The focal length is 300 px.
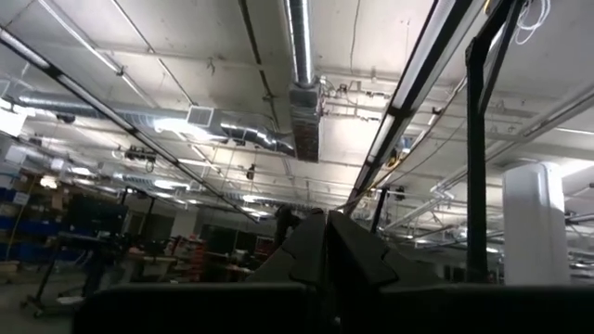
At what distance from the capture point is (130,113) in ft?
10.547

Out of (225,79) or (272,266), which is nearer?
(272,266)

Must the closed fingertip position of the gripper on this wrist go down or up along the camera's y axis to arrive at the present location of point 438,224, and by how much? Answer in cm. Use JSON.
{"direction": "down", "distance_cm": 80.5}

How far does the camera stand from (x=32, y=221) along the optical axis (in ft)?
12.597

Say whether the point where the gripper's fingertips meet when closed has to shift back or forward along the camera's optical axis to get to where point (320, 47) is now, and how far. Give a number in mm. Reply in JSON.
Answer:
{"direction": "forward", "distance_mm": 2261}

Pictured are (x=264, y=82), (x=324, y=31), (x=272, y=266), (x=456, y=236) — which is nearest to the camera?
(x=272, y=266)

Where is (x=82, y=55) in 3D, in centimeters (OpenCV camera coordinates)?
(-211.4, -111.4, 288.8)

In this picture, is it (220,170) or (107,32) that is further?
(220,170)

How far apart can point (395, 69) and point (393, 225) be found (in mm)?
2808

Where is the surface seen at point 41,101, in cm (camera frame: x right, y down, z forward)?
(-299.2, -79.1, 344.2)

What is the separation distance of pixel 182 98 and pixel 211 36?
111.0cm

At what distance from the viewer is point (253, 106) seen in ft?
10.736

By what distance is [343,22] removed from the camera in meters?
2.123

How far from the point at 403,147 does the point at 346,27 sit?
1852mm

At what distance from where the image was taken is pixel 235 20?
7.400 feet

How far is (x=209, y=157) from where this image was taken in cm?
478.3

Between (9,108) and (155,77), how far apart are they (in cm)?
187.2

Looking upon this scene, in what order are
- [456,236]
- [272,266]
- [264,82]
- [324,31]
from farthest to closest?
[456,236], [264,82], [324,31], [272,266]

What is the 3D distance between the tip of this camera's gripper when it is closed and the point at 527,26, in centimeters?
260.2

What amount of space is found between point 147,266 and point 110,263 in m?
0.452

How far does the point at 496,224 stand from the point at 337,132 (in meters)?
2.907

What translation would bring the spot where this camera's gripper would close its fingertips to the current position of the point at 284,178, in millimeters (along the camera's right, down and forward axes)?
(-269, 129, 5000)

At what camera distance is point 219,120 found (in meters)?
3.207

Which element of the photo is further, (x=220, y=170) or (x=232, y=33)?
(x=220, y=170)

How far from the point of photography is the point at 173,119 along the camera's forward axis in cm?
321.7

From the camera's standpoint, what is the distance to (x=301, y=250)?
0.238ft

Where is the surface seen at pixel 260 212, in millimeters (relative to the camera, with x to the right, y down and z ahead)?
(-639, 699, 4889)
